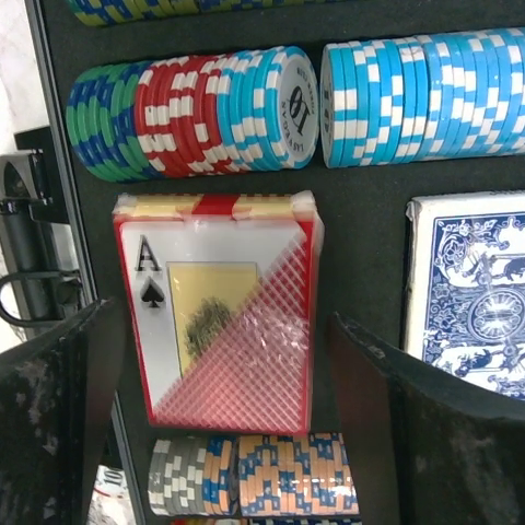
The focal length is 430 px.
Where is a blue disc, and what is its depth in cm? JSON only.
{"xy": [417, 51], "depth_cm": 12.6}
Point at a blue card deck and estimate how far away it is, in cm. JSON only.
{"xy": [497, 279], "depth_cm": 15.5}
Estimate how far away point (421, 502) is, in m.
0.072
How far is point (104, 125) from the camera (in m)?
0.137
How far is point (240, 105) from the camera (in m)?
0.133
